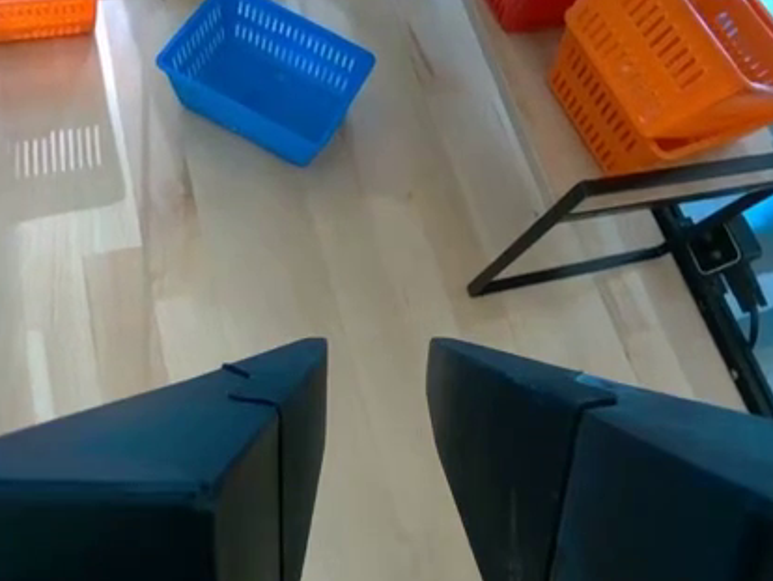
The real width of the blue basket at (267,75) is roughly 0.162 metres.
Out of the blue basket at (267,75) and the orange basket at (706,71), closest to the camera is the orange basket.
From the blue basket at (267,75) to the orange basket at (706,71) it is 0.369 metres.
